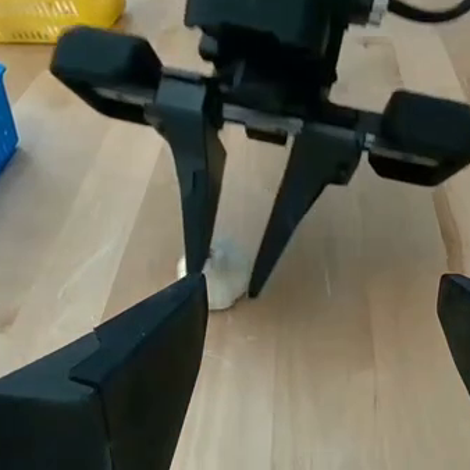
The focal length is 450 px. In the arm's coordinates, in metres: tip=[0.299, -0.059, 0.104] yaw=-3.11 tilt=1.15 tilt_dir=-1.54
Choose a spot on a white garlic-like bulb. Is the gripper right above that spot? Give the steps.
White garlic-like bulb: pixel (224, 282)
Going straight down, the gripper lands at: (310, 459)
Offset right in the image ≈ -0.042 m
Offset up in the image ≈ 0.084 m
Image right, in the arm's axes = (cos(yaw), sin(yaw)) = (cos(-3.11), sin(-3.11)) = (-1.000, -0.032)
Image up, in the arm's axes = (-sin(yaw), cos(yaw)) = (0.032, -1.000)
Move = offset right · image right + offset up · image up = -0.042 · (-1.000, -0.032) + 0.084 · (0.032, -1.000) = (0.045, -0.083) m
Goal = tip + move = (0.299, -0.059) + (0.045, -0.083) = (0.344, -0.142) m
Length of the move = √(0.045² + (-0.083)²) = 0.094 m
Lined up (within 0.02 m)? 0.094 ≥ 0.02, so no
